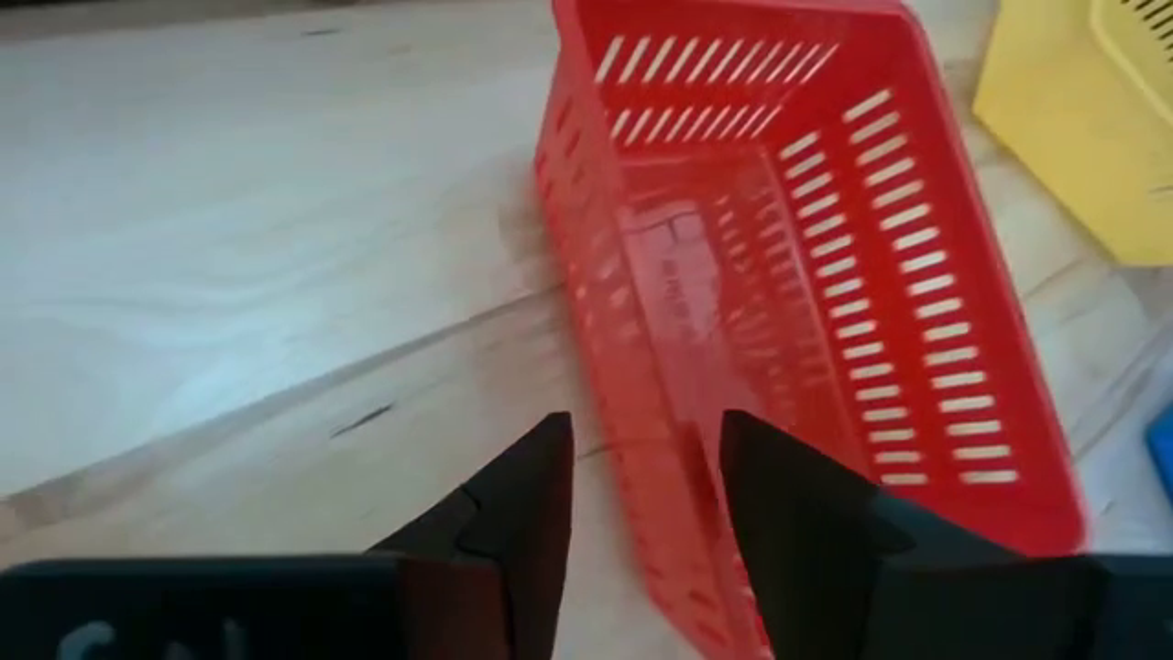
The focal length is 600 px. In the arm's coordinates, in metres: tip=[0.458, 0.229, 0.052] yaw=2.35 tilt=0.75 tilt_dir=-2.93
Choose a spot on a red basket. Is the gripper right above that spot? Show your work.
Red basket: at (792, 294)
Going straight down, the gripper lands at: (545, 457)
Error right in the image ≈ 0.082 m
Error up in the image ≈ 0.055 m
Image right, in the arm's axes = (cos(yaw), sin(yaw)) = (cos(2.35), sin(2.35)) = (-0.703, 0.711)
Image up, in the arm's axes = (-sin(yaw), cos(yaw)) = (-0.711, -0.703)
Move = error right × image right + error up × image up = 0.082 × (-0.703, 0.711) + 0.055 × (-0.711, -0.703) = (-0.097, 0.020) m
New position = tip + move = (0.458, 0.229) + (-0.097, 0.020) = (0.361, 0.249) m
Distance to move = √((-0.097)² + 0.020²) = 0.099 m
Lined up (within 0.02 m)? 0.099 ≥ 0.02, so no
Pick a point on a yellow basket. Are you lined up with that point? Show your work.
Yellow basket: at (1073, 101)
Going straight down, the gripper lands at: (545, 457)
Error right in the image ≈ 0.209 m
Error up in the image ≈ 0.145 m
Image right, in the arm's axes = (cos(yaw), sin(yaw)) = (cos(2.35), sin(2.35)) = (-0.703, 0.711)
Image up, in the arm's axes = (-sin(yaw), cos(yaw)) = (-0.711, -0.703)
Move = error right × image right + error up × image up = 0.209 × (-0.703, 0.711) + 0.145 × (-0.711, -0.703) = (-0.250, 0.047) m
New position = tip + move = (0.458, 0.229) + (-0.250, 0.047) = (0.208, 0.276) m
Distance to move = √((-0.250)² + 0.047²) = 0.254 m
Lined up (within 0.02 m)? 0.254 ≥ 0.02, so no
